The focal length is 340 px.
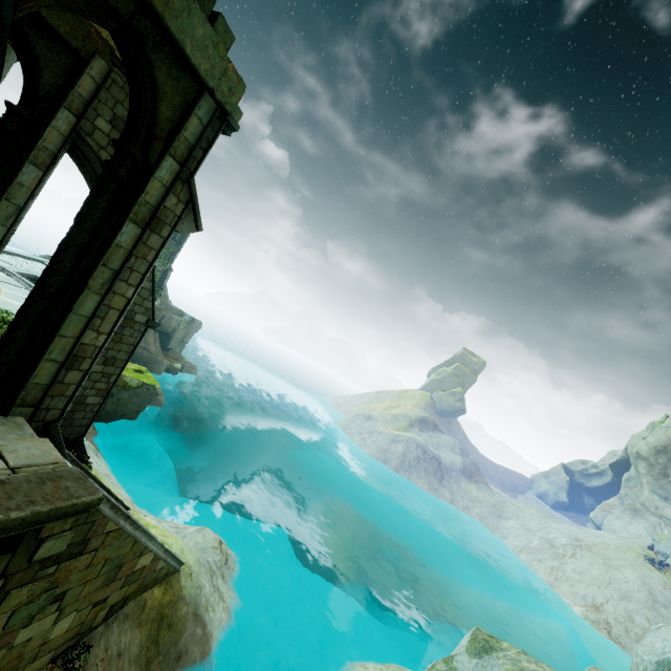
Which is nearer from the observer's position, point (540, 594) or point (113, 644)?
point (113, 644)

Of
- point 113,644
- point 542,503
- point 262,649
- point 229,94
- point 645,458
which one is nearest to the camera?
point 229,94

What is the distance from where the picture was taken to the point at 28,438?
5.63 meters

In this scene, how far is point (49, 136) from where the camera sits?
25.8 ft

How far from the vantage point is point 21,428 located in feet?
19.3

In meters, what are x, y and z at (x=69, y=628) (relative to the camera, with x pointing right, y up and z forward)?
(-5.21, -5.74, 6.57)

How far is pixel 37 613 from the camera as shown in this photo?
5.64m

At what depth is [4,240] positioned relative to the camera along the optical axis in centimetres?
795

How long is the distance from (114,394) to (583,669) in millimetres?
35982

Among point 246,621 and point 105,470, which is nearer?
point 246,621

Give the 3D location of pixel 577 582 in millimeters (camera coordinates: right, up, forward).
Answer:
(21913, -22389, 30422)

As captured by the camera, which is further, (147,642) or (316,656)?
(316,656)

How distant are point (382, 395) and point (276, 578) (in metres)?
64.0

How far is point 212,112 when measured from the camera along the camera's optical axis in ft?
22.2

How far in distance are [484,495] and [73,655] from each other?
4821 centimetres

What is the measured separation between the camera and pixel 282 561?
49.6 feet

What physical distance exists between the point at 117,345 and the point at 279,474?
30732 mm

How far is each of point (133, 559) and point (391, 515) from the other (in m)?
33.3

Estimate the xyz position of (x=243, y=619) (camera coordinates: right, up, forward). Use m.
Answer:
(-3.05, -9.44, 11.16)

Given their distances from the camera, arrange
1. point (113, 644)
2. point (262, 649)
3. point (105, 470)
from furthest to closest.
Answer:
point (105, 470) → point (262, 649) → point (113, 644)

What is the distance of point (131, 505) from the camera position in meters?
11.8

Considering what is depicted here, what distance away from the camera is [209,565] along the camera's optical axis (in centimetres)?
1110

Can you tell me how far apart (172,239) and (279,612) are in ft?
104
